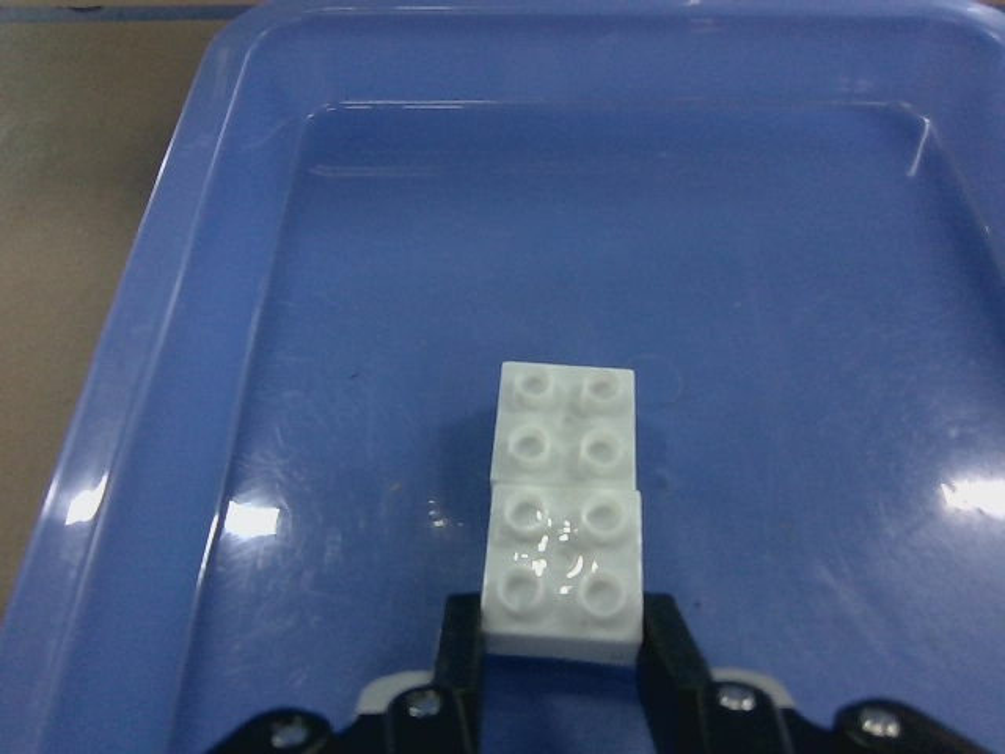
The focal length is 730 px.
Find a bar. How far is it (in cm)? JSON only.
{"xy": [566, 501], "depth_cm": 15.3}
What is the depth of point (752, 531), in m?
0.172
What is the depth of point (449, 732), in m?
0.105
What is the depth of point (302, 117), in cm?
24.9
